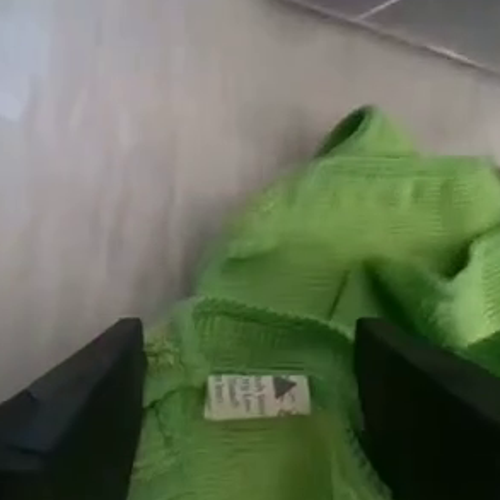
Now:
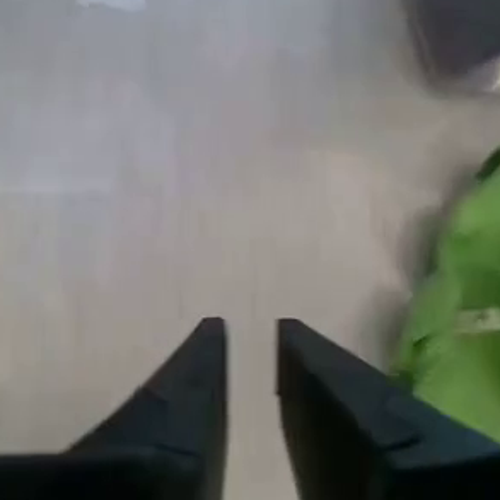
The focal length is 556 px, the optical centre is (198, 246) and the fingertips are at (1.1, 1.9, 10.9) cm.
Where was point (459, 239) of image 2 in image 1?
[243, 255]
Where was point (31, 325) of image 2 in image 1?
out of view
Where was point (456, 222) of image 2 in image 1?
[245, 222]
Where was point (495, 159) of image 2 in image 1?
[348, 126]
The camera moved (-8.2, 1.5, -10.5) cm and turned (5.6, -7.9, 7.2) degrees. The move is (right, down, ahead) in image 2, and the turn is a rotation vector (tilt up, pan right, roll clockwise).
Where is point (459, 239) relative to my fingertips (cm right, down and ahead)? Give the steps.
Same point in image 1: (243, 255)
Lens distortion: small
Corrected for the turn = (243, 255) rotated by (-5.6, 7.9, -7.2) degrees = (326, 300)
Parallax in x = 326 - 459 = -133 px
Pixels from centre = 326 - 198 = 128 px
Depth = (focal length * move right - pixels from centre * move ahead) / parallax = (556 * (-8.2) - 128 * (-10.5)) / (-133) = (-4559.2 - (-1344)) / (-133) = -3215.2 / (-133) = 24.2 cm
Right of the camera = (x - centre x) * depth / focal length = (459 - 198) * 24.2 / 556 = 11.4 cm
Down from the camera = (y - centre y) * depth / focal length = (239 - 246) * 24.2 / 556 = -0.3 cm
From the fingertips = (right, down, depth) - fingertips = (11.4, -0.3, 24.2) - (1.1, 1.9, 10.9) = (10.3, -2.2, 13.3) cm
Between the fingers? no
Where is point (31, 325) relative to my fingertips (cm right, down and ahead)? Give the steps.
Same point in image 1: out of view, so can't triangulate
Depth by eye: about 18.7 cm
Right of the camera = (x - centre x) * depth / focal length = (31 - 198) * 18.7 / 556 = -5.6 cm
Down from the camera = (y - centre y) * depth / focal length = (325 - 246) * 18.7 / 556 = 2.7 cm
From the fingertips = (right, down, depth) - fingertips = (-5.6, 2.7, 18.7) - (1.1, 1.9, 10.9) = (-6.7, 0.8, 7.8) cm
Between the fingers? no
